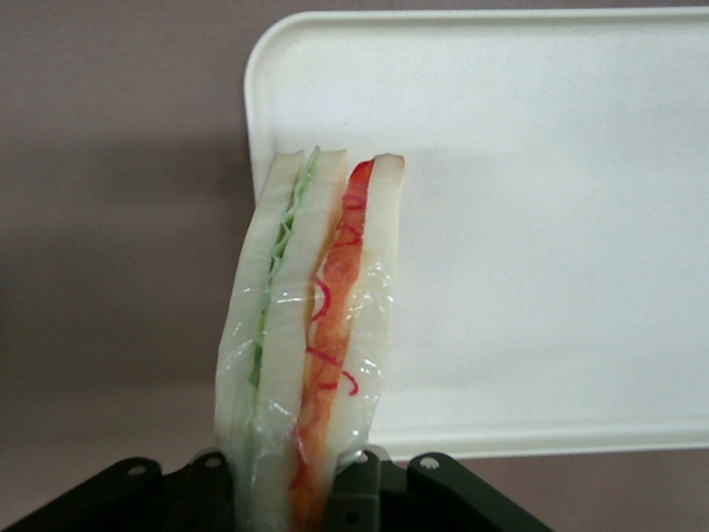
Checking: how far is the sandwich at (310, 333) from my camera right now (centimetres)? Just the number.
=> 11.4
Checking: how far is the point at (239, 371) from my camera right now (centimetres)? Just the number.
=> 11.3
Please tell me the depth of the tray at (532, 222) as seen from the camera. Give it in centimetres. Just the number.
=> 24.6
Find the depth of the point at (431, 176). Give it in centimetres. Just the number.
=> 23.4
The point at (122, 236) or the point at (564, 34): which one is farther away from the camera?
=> point at (122, 236)
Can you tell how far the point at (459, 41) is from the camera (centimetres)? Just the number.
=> 21.0
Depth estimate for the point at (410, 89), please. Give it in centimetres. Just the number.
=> 21.8
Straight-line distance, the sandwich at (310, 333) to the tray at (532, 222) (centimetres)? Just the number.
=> 18.0
